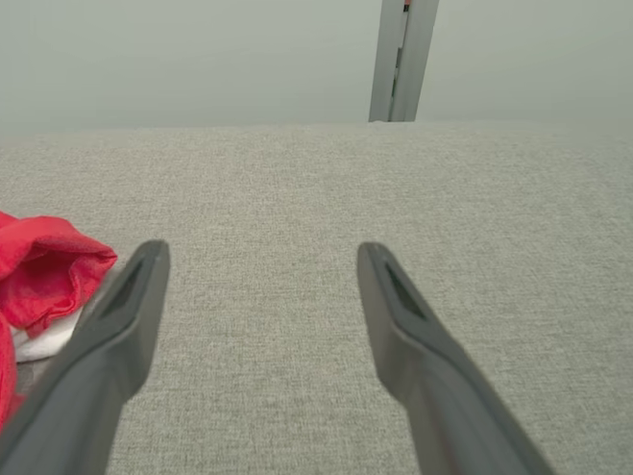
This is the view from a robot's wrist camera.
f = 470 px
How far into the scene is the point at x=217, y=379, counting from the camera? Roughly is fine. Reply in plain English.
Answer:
It's roughly 0.20 metres from the lens.
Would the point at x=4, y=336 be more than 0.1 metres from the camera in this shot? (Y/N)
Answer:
Y
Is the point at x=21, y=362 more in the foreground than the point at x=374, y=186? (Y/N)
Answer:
Y
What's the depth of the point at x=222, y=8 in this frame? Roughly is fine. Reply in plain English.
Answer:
Around 0.62 metres.
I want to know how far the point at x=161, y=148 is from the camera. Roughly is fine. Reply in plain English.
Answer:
That's 0.38 metres.
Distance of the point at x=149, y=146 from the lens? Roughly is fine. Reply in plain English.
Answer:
Its depth is about 0.38 metres.
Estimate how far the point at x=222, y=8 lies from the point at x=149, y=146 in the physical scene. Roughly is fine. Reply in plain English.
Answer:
0.33 metres
